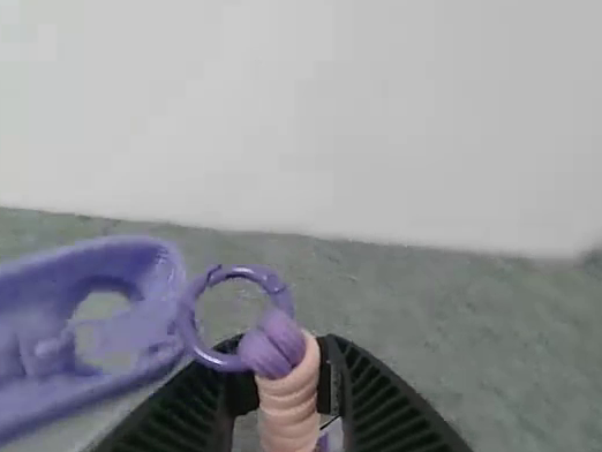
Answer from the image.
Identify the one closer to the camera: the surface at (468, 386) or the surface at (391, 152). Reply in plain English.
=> the surface at (468, 386)
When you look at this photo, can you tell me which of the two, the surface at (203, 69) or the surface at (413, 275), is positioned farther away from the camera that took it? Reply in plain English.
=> That would be the surface at (413, 275).
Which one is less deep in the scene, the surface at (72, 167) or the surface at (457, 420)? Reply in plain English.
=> Should be the surface at (457, 420).
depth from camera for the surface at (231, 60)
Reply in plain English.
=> About 34.8 centimeters from the camera.
